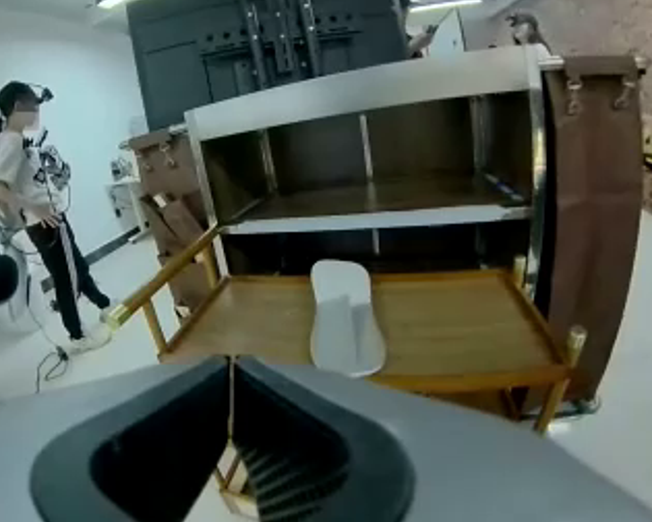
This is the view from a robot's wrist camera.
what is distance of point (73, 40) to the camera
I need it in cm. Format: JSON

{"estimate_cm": 207.8}

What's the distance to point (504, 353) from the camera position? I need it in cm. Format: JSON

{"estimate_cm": 48.5}

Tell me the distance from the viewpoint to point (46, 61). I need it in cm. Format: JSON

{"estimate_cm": 181.9}

